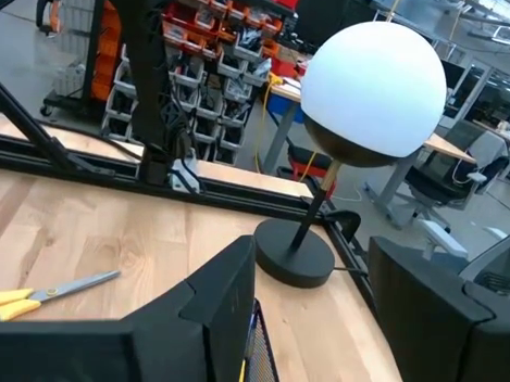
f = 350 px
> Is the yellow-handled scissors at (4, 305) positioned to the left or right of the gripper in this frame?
left
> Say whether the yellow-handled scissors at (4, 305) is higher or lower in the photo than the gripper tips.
lower
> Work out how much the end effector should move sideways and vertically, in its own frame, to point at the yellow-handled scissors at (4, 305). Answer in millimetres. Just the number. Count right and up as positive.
[-288, -180]
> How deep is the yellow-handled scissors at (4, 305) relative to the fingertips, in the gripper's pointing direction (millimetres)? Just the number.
193
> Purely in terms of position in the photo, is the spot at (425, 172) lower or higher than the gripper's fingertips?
higher
